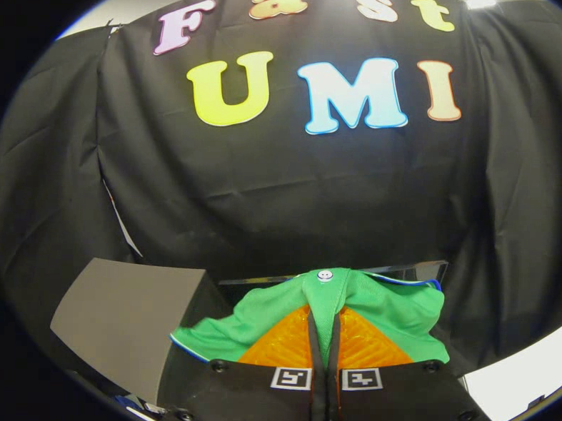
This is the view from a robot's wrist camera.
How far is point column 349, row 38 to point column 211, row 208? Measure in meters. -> Approximately 0.903 meters.
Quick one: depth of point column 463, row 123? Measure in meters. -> Approximately 0.626 meters.
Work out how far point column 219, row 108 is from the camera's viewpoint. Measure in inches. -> Approximately 29.0 inches.
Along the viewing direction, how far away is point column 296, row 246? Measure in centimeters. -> Approximately 92.9 centimeters.
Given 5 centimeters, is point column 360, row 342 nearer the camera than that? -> No.
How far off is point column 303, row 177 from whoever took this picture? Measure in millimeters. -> Approximately 813 millimeters.
